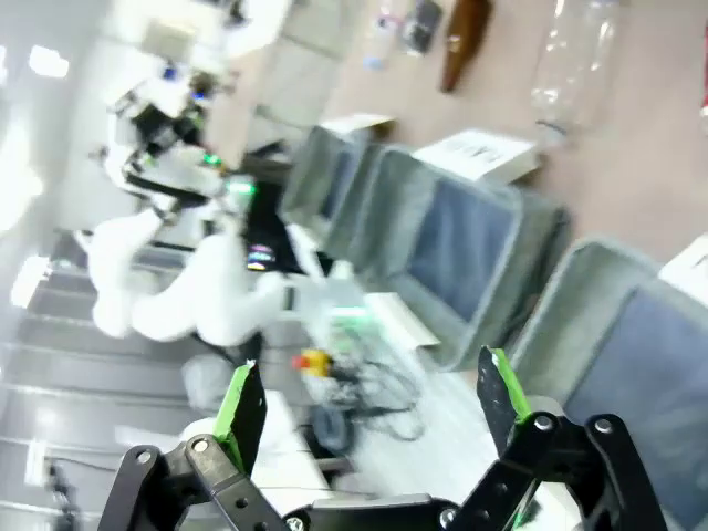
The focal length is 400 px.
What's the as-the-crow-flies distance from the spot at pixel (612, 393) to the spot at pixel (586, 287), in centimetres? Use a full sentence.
As the crow flies, the spot at pixel (612, 393) to the spot at pixel (586, 287) is 11.5 centimetres.

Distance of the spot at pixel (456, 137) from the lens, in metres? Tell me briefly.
The depth of the spot at pixel (456, 137) is 0.508 metres.

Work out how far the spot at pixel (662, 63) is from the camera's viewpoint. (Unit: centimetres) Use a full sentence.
The distance from the camera to the spot at pixel (662, 63) is 31.5 centimetres.

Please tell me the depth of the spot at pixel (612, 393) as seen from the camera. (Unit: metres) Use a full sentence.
From where the picture was taken, the spot at pixel (612, 393) is about 0.339 metres away.

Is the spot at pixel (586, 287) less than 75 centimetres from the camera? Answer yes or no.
yes

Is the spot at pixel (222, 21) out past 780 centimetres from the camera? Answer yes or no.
no

